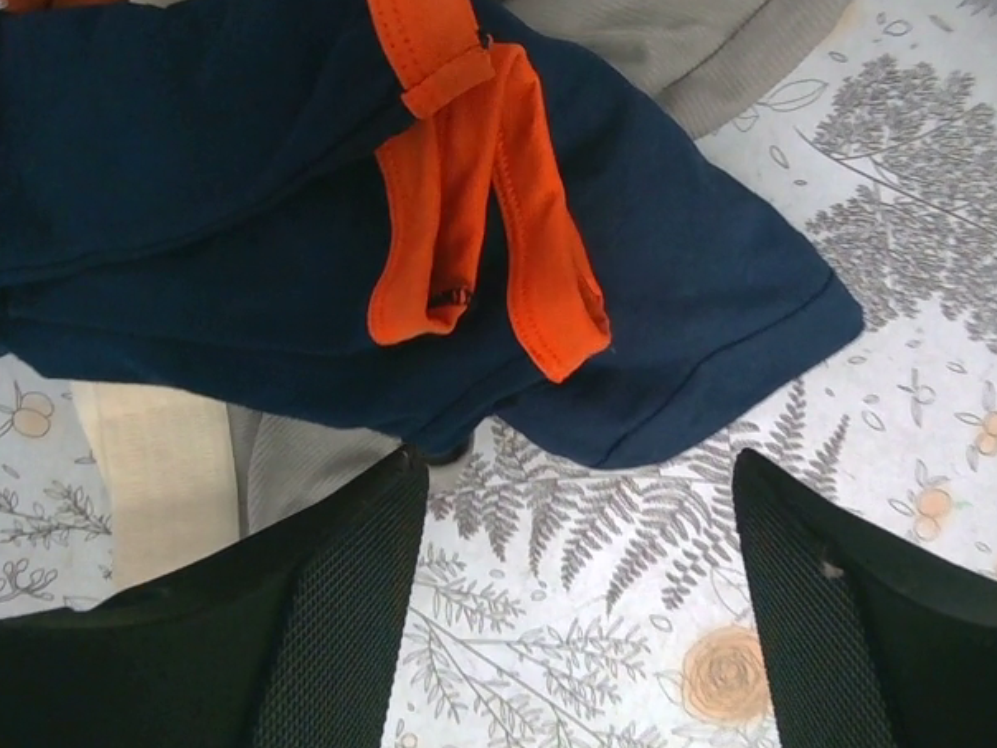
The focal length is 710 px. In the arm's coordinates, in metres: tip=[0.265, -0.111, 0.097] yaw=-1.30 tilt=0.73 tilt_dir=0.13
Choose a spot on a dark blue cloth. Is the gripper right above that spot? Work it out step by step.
Dark blue cloth: pixel (139, 220)
Spot straight below the gripper: (558, 398)
Gap right in the image ≈ -0.103 m
Gap up in the image ≈ 0.051 m
Image right, in the arm's axes = (cos(yaw), sin(yaw)) = (cos(-1.30), sin(-1.30)) = (0.267, -0.964)
Image up, in the arm's axes = (-sin(yaw), cos(yaw)) = (0.964, 0.267)
Move = gap right × image right + gap up × image up = -0.103 × (0.267, -0.964) + 0.051 × (0.964, 0.267) = (0.022, 0.113) m
Target = tip + move = (0.265, -0.111) + (0.022, 0.113) = (0.287, 0.002) m
Distance to move = √(0.022² + 0.113²) = 0.115 m
Lined up (within 0.02 m)? 0.115 ≥ 0.02, so no
